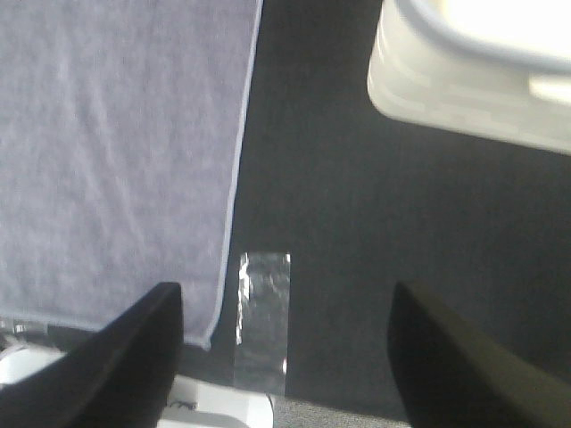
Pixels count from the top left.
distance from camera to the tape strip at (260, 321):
0.388 meters
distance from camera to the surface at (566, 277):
0.384 meters
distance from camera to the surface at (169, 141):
0.401 meters
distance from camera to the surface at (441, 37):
0.215 meters
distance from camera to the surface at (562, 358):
0.379 meters
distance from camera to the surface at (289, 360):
0.385 meters
